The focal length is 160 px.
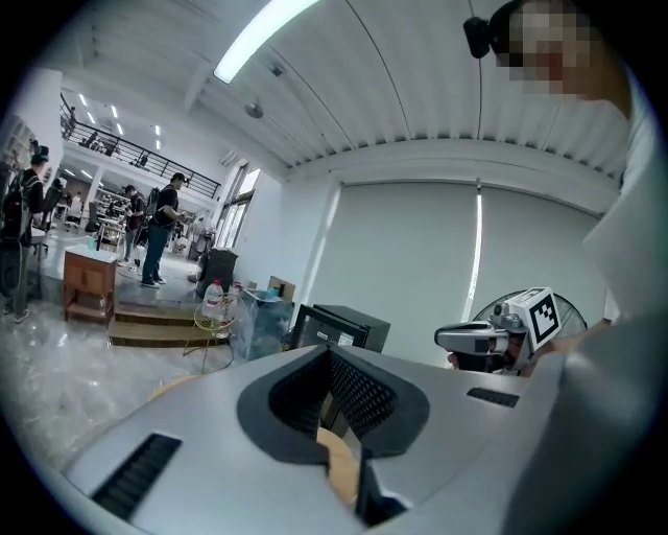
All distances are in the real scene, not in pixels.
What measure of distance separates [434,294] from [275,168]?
2958 millimetres

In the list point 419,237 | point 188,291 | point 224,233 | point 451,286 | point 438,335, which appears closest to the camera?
point 438,335

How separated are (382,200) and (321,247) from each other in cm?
98.7

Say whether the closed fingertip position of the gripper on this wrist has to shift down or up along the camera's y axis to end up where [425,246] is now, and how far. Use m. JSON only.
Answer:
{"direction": "up", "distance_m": 0.255}

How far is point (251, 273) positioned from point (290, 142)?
2.262 metres

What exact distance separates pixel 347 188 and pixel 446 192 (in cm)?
130.8

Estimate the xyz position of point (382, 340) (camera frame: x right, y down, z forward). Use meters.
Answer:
(0.316, 0.459, 0.894)

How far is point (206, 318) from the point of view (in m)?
1.764

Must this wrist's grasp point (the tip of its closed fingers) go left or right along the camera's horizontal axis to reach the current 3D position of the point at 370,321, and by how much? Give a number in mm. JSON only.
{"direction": "right", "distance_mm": 217}

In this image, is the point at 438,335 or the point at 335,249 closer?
the point at 438,335

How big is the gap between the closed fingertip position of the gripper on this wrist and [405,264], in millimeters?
1608

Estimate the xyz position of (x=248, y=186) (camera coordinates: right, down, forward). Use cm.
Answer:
(-274.4, -264.9, 456.9)

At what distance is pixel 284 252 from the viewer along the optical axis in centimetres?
226.2

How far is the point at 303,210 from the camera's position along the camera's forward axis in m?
2.232

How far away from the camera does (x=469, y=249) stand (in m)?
1.208

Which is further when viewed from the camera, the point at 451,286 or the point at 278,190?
the point at 278,190

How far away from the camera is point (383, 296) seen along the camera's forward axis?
5.210ft

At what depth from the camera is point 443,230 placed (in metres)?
1.375

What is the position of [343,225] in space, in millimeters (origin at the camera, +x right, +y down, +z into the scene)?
(165, -538, 2028)

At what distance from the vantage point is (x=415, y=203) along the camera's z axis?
62.04 inches

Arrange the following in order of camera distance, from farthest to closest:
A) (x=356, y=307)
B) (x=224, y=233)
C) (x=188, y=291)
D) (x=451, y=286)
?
1. (x=224, y=233)
2. (x=188, y=291)
3. (x=356, y=307)
4. (x=451, y=286)

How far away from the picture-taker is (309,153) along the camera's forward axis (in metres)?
2.090

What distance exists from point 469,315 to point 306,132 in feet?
8.910

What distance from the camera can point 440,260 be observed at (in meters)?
1.345

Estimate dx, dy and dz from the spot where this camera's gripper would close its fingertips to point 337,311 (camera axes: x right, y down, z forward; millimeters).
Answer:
(28, 215, 784)

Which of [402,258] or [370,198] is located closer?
[402,258]

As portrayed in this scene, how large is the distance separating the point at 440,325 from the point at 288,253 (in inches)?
80.21
